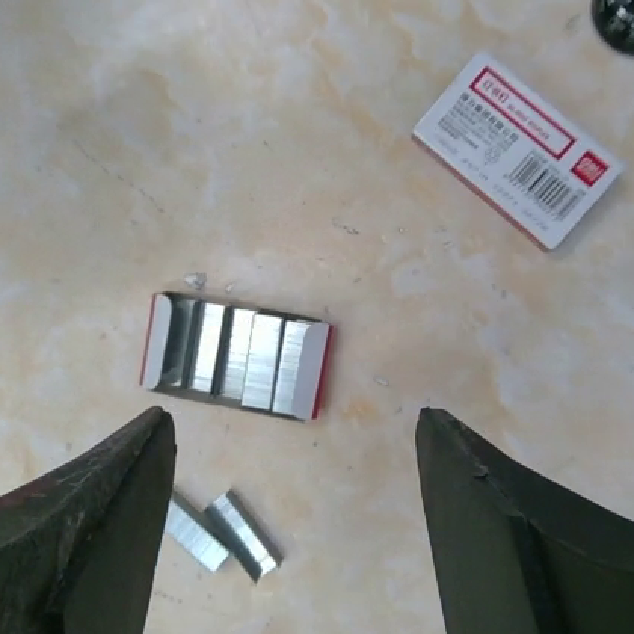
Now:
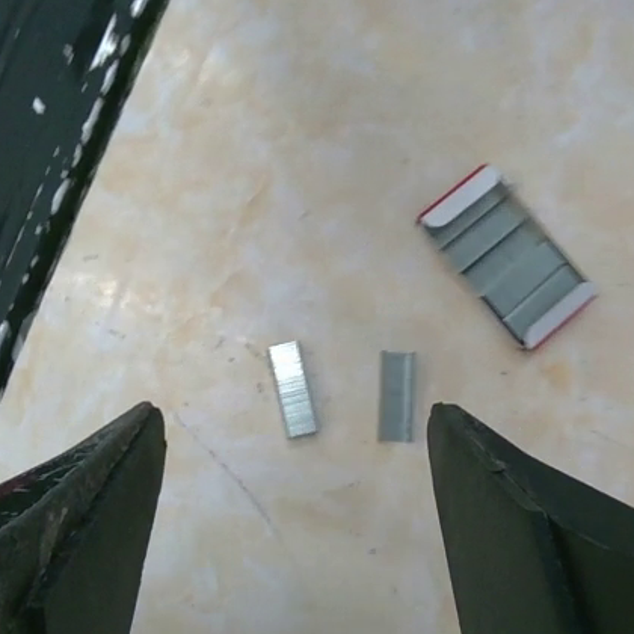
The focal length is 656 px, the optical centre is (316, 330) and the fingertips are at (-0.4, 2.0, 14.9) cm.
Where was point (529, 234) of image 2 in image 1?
[241, 314]
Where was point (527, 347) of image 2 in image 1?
[307, 418]
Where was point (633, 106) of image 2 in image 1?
[244, 108]
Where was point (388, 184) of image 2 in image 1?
[106, 366]
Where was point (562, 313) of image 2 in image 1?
[313, 364]
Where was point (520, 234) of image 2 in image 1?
[234, 321]
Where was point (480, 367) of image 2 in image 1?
[293, 454]
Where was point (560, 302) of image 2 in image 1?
[304, 358]
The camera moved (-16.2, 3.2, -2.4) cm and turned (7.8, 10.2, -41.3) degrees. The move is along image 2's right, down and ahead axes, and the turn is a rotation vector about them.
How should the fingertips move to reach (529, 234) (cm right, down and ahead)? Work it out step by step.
Same point in image 1: (241, 314)
Lens distortion: small
Corrected for the turn = (241, 314) rotated by (-7.8, -10.2, 41.3) degrees = (128, 308)
Disparity in x = 128 − 529 = -401 px
Pixels from centre = 128 − 316 = -188 px
Depth = (focal length × move right − pixels from centre × move ahead) ÷ disparity = (656 × (-16.2) − (-188) × (-2.4)) ÷ (-401) = (-10627.2 − 451.2) ÷ (-401) = -11078.4 ÷ (-401) = 27.6 cm
Right of the camera = (x − centre x) × depth ÷ focal length = (529 − 316) × 27.6 ÷ 656 = 9.0 cm
Down from the camera = (y − centre y) × depth ÷ focal length = (234 − 330) × 27.6 ÷ 656 = -4.0 cm
From the fingertips = (right, down, depth) − fingertips = (9.0, -4.0, 27.6) − (-0.4, 2.0, 14.9) = (9.4, -6.0, 12.7) cm
Between the fingers? no
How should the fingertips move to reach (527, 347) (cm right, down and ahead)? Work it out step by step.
Same point in image 1: (307, 418)
Lens distortion: small
Corrected for the turn = (307, 418) rotated by (-7.8, -10.2, 41.3) degrees = (106, 436)
Disparity in x = 106 − 527 = -421 px
Pixels from centre = 106 − 316 = -210 px
Depth = (focal length × move right − pixels from centre × move ahead) ÷ disparity = (656 × (-16.2) − (-210) × (-2.4)) ÷ (-421) = (-10627.2 − 504) ÷ (-421) = -11131.2 ÷ (-421) = 26.4 cm
Right of the camera = (x − centre x) × depth ÷ focal length = (527 − 316) × 26.4 ÷ 656 = 8.5 cm
Down from the camera = (y − centre y) × depth ÷ focal length = (347 − 330) × 26.4 ÷ 656 = 0.7 cm
From the fingertips = (right, down, depth) − fingertips = (8.5, 0.7, 26.4) − (-0.4, 2.0, 14.9) = (8.9, -1.3, 11.5) cm
Between the fingers? no
